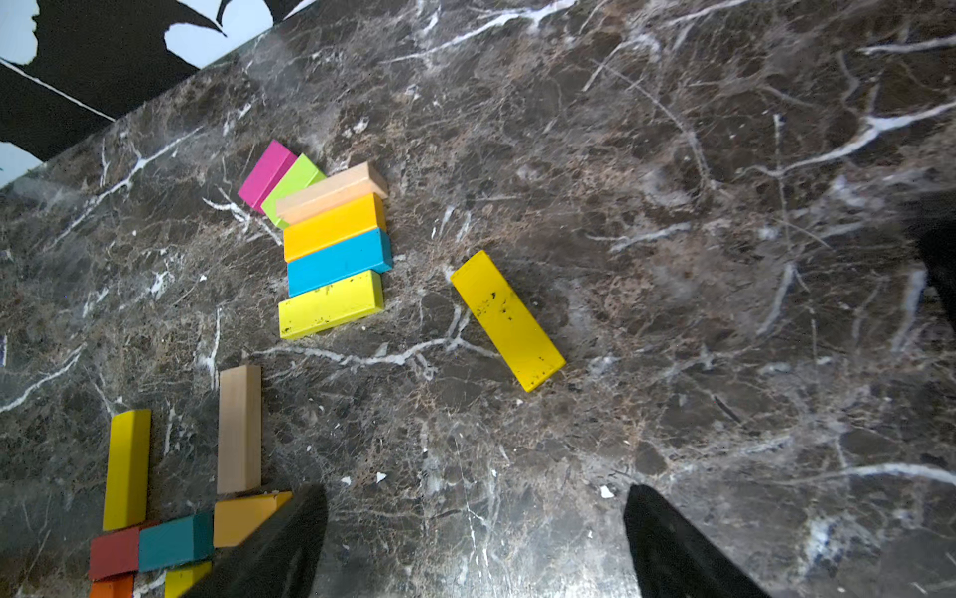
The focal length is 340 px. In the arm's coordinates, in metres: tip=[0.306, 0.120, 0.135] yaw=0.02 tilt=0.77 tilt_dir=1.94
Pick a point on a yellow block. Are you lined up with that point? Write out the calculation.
Yellow block: at (523, 343)
Going straight down, the gripper lands at: (538, 444)
Gap right in the image ≈ -0.006 m
Gap up in the image ≈ 0.057 m
Image right, in the arm's axes = (cos(yaw), sin(yaw)) = (cos(0.02), sin(0.02)) = (1.000, 0.020)
Image up, in the arm's axes = (-sin(yaw), cos(yaw)) = (-0.020, 1.000)
Move = gap right × image right + gap up × image up = -0.006 × (1.000, 0.020) + 0.057 × (-0.020, 1.000) = (-0.007, 0.057) m
Target = tip + move = (0.306, 0.120) + (-0.007, 0.057) = (0.299, 0.177) m
Distance to move = √((-0.007)² + 0.057²) = 0.057 m
Lined up (within 0.02 m)? 0.057 ≥ 0.02, so no
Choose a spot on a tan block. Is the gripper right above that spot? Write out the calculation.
Tan block: at (240, 380)
Going straight down, the gripper lands at: (538, 444)
Gap right in the image ≈ -0.237 m
Gap up in the image ≈ 0.037 m
Image right, in the arm's axes = (cos(yaw), sin(yaw)) = (cos(0.02), sin(0.02)) = (1.000, 0.020)
Image up, in the arm's axes = (-sin(yaw), cos(yaw)) = (-0.020, 1.000)
Move = gap right × image right + gap up × image up = -0.237 × (1.000, 0.020) + 0.037 × (-0.020, 1.000) = (-0.238, 0.032) m
Target = tip + move = (0.306, 0.120) + (-0.238, 0.032) = (0.068, 0.152) m
Distance to move = √((-0.238)² + 0.032²) = 0.240 m
Lined up (within 0.02 m)? 0.240 ≥ 0.02, so no
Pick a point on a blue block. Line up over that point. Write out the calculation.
Blue block: at (360, 254)
Going straight down, the gripper lands at: (538, 444)
Gap right in the image ≈ -0.131 m
Gap up in the image ≈ 0.127 m
Image right, in the arm's axes = (cos(yaw), sin(yaw)) = (cos(0.02), sin(0.02)) = (1.000, 0.020)
Image up, in the arm's axes = (-sin(yaw), cos(yaw)) = (-0.020, 1.000)
Move = gap right × image right + gap up × image up = -0.131 × (1.000, 0.020) + 0.127 × (-0.020, 1.000) = (-0.134, 0.124) m
Target = tip + move = (0.306, 0.120) + (-0.134, 0.124) = (0.172, 0.244) m
Distance to move = √((-0.134)² + 0.124²) = 0.183 m
Lined up before moving (within 0.02 m)? 0.183 ≥ 0.02, so no
